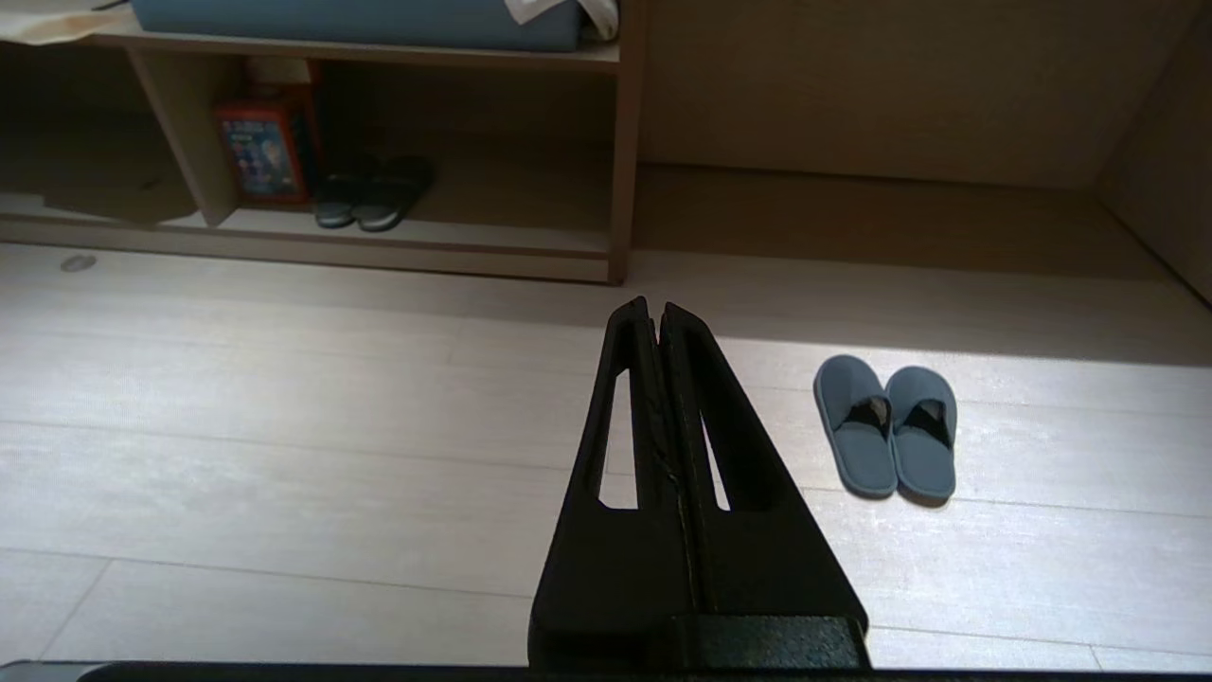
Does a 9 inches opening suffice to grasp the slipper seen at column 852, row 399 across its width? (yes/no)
Yes.
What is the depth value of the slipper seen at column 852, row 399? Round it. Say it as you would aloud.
Thirty-eight inches.
